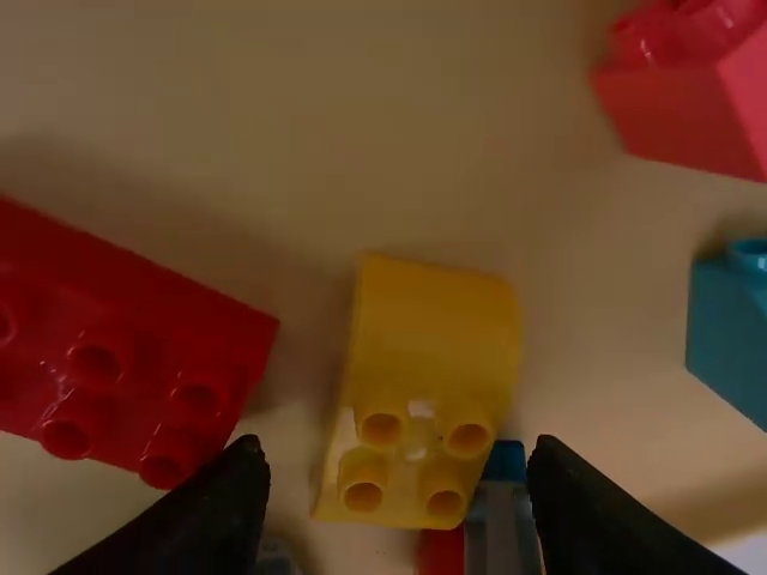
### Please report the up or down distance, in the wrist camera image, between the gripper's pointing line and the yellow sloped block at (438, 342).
0.028 m up

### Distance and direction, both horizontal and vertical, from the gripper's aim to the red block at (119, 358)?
0.045 m left / 0.030 m up

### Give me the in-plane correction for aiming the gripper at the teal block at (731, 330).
0.070 m right / 0.023 m up

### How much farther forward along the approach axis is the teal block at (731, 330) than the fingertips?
0.014 m

